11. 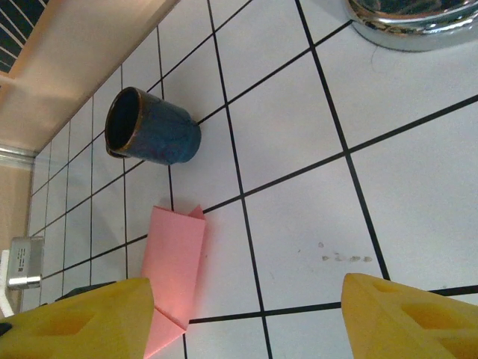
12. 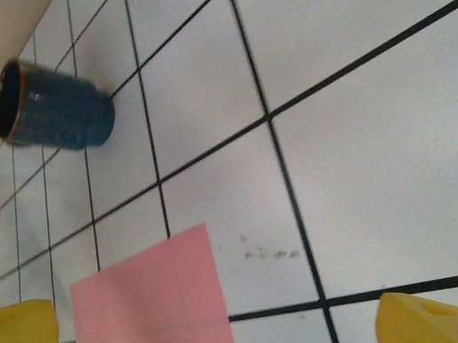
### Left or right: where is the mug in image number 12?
left

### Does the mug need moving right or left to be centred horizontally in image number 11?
right

